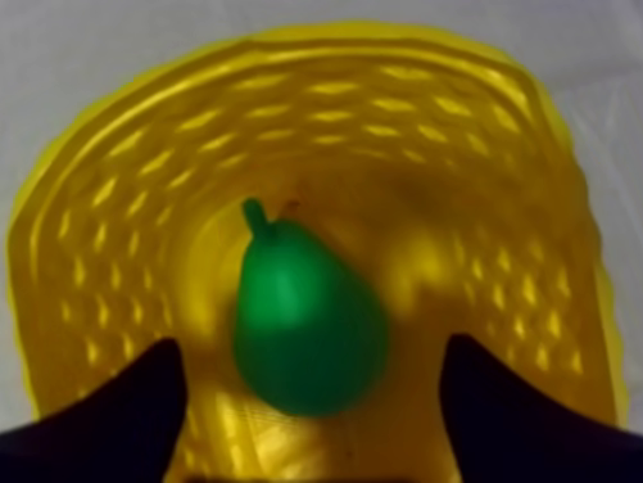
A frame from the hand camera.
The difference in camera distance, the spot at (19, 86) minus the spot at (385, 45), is 10.9 centimeters.
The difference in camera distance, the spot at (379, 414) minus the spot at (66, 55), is -4.5 centimeters.
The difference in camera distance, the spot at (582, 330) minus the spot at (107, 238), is -2.4 centimeters.
